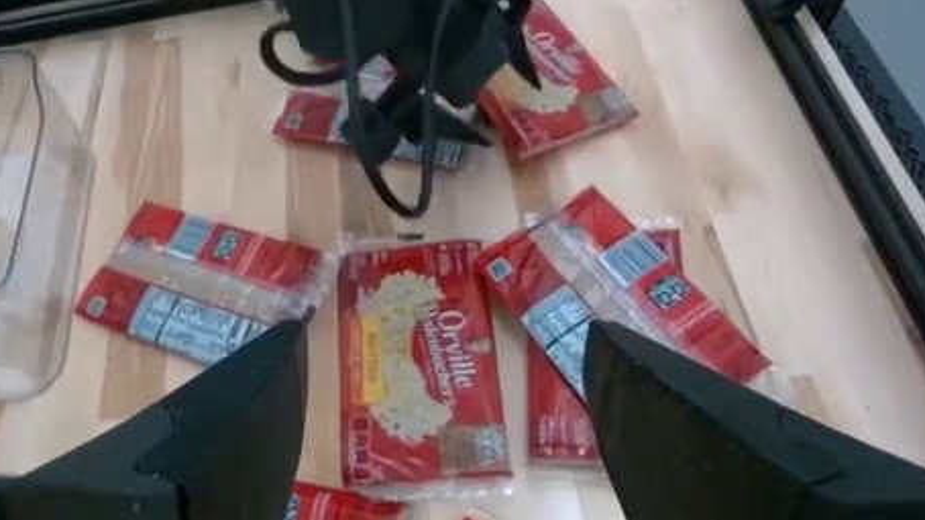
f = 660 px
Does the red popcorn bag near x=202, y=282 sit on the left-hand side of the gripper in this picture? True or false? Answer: true
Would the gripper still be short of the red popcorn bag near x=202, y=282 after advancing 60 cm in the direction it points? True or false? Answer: false
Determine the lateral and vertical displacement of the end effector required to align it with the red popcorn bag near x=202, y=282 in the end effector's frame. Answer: 14.7 cm to the left; 14.3 cm down
